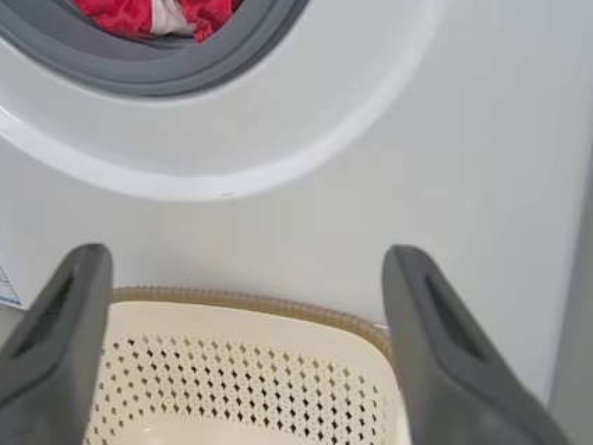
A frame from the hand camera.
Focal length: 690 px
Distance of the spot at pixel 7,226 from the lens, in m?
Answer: 0.616
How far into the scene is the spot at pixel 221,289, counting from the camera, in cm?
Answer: 55.2
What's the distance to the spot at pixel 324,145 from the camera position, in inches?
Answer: 16.8
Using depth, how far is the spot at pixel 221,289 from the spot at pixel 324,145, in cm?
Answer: 17.8
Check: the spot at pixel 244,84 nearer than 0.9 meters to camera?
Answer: yes
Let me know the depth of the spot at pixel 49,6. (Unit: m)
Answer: 0.486
